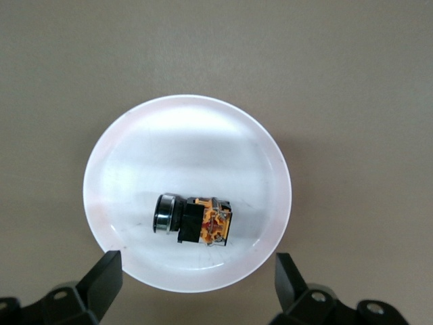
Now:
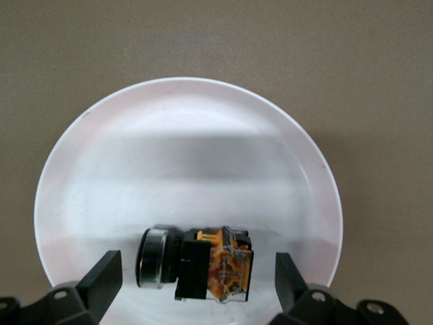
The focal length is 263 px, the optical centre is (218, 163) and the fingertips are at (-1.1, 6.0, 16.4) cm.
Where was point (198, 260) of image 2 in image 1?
[195, 216]
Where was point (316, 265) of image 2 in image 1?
[273, 229]
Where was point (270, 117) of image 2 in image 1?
[250, 126]
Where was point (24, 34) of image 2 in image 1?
[83, 51]
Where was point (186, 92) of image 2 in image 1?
[196, 104]
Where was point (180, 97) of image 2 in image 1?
[191, 106]
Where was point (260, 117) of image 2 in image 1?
[243, 125]
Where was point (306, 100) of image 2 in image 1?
[275, 116]
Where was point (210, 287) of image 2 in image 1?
[202, 234]
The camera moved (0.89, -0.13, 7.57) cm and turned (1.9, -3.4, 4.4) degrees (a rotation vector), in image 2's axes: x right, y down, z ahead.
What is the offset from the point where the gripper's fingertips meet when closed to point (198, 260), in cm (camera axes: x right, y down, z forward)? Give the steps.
In image 1: (195, 216)
Lens distortion: small
Without the rotation = (195, 216) rotated by (-1.9, 3.4, -4.4) degrees = (215, 226)
Shift in y = 226 - 260 = -34 px
Pixels from centre = 226 - 163 = 63 px
Depth = (focal length * move down - pixels from centre * move ahead) / shift = (263 * (-0.13) - 63 * 7.57) / (-34) = (-34.19 - 476.91) / (-34) = -511.1 / (-34) = 15.0 cm
Right of the camera = (x - centre x) * depth / focal length = (198 - 218) * 15.0 / 263 = -1.1 cm
Down from the camera = (y - centre y) * depth / focal length = (260 - 163) * 15.0 / 263 = 5.5 cm
Offset = (right, down, depth) - fingertips = (-1.1, 5.5, 15.0) - (-1.1, 6.0, 16.4) = (0.0, -0.5, -1.4) cm
If I closed now, would that point be between the fingertips? yes
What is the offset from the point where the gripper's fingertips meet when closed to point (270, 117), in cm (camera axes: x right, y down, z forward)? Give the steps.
In image 1: (250, 126)
Lens distortion: small, but the parallax is too slight for a reliable depth
Depth by eye: about 14.8 cm
Right of the camera = (x - centre x) * depth / focal length = (270 - 218) * 14.8 / 263 = 2.9 cm
Down from the camera = (y - centre y) * depth / focal length = (117 - 163) * 14.8 / 263 = -2.6 cm
Offset = (right, down, depth) - fingertips = (2.9, -2.6, 14.8) - (-1.1, 6.0, 16.4) = (4.0, -8.6, -1.6) cm
If I closed now, would that point be between the fingertips? no
